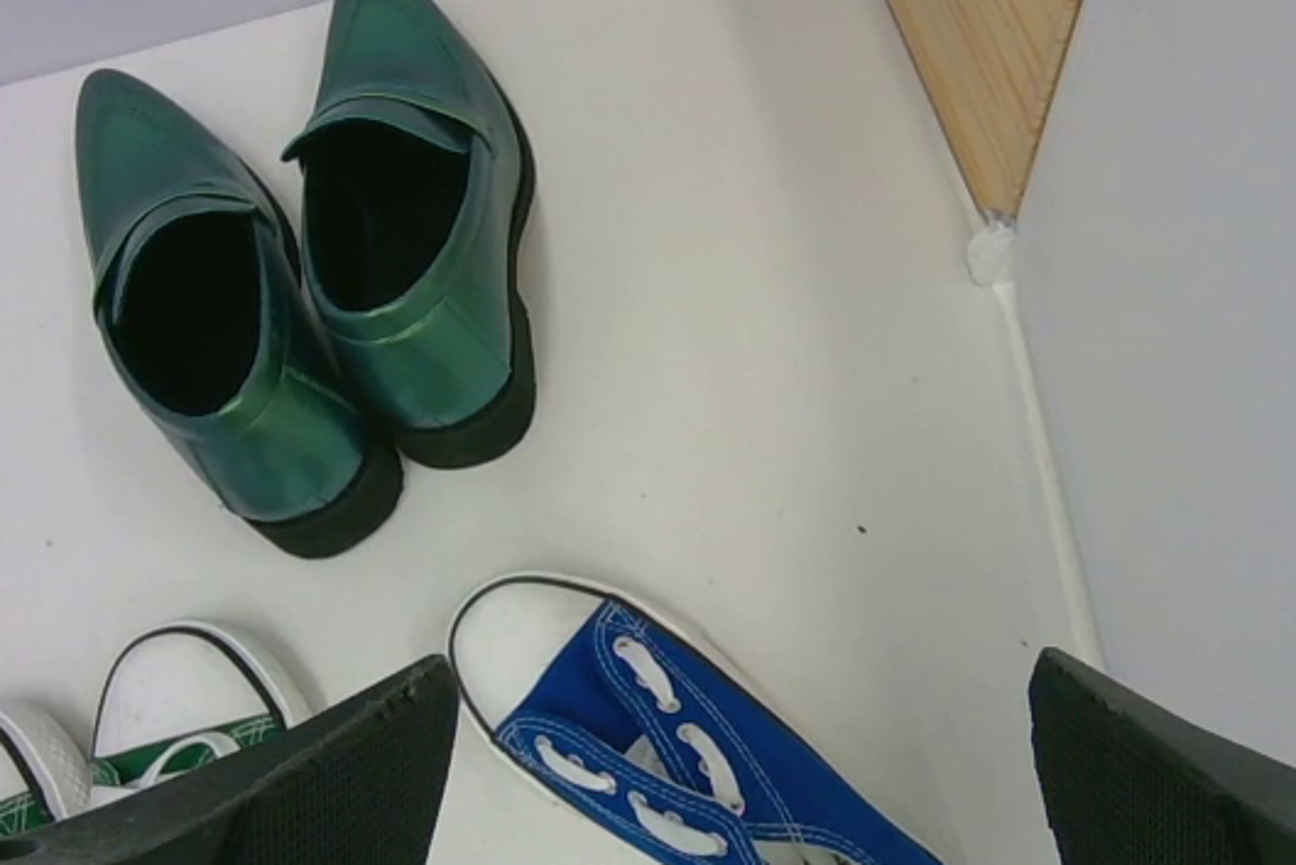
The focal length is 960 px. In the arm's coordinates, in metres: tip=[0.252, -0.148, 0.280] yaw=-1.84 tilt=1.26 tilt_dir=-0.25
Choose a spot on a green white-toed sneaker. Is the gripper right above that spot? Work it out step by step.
Green white-toed sneaker: at (197, 694)
Where the gripper would land: (775, 822)
Offset right in the image ~ -0.239 m
Offset up in the image ~ 0.052 m
Image right, in the arm's axes = (cos(yaw), sin(yaw)) = (cos(-1.84), sin(-1.84)) = (-0.266, -0.964)
Image up, in the arm's axes = (-sin(yaw), cos(yaw)) = (0.964, -0.266)
Move = offset right * image right + offset up * image up = -0.239 * (-0.266, -0.964) + 0.052 * (0.964, -0.266) = (0.114, 0.217) m
Target = tip + move = (0.252, -0.148) + (0.114, 0.217) = (0.366, 0.069) m
Distance to move = sqrt(0.114**2 + 0.217**2) = 0.245 m
Lined up (within 0.02 m)? 0.245 >= 0.02, so no
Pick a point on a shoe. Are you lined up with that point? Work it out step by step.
Shoe: at (616, 706)
Where the gripper would land: (775, 822)
Offset right in the image ~ -0.064 m
Offset up in the image ~ 0.047 m
Image right, in the arm's axes = (cos(yaw), sin(yaw)) = (cos(-1.84), sin(-1.84)) = (-0.266, -0.964)
Image up, in the arm's axes = (-sin(yaw), cos(yaw)) = (0.964, -0.266)
Move = offset right * image right + offset up * image up = -0.064 * (-0.266, -0.964) + 0.047 * (0.964, -0.266) = (0.062, 0.049) m
Target = tip + move = (0.252, -0.148) + (0.062, 0.049) = (0.314, -0.099) m
Distance to move = sqrt(0.062**2 + 0.049**2) = 0.079 m
Lined up (within 0.02 m)? 0.079 >= 0.02, so no
